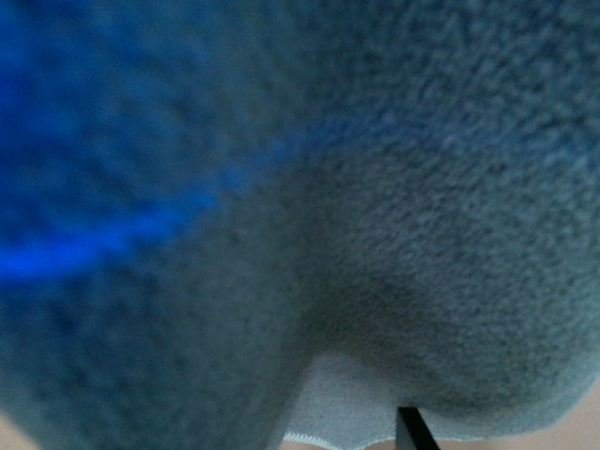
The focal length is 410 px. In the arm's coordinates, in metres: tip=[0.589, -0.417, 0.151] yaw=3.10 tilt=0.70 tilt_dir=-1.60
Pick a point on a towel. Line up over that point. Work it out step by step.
Towel: pixel (260, 222)
Where the gripper would land: (278, 415)
Error right in the image ≈ 0.004 m
Error up in the image ≈ 0.016 m
Image right, in the arm's axes = (cos(yaw), sin(yaw)) = (cos(3.10), sin(3.10)) = (-0.999, 0.042)
Image up, in the arm's axes = (-sin(yaw), cos(yaw)) = (-0.042, -0.999)
Move = error right · image right + error up · image up = 0.004 · (-0.999, 0.042) + 0.016 · (-0.042, -0.999) = (-0.005, -0.016) m
New position = tip + move = (0.589, -0.417) + (-0.005, -0.016) = (0.584, -0.433) m
Distance to move = √((-0.005)² + (-0.016)²) = 0.017 m
Lined up already (within 0.02 m)? 0.017 < 0.02, so yes
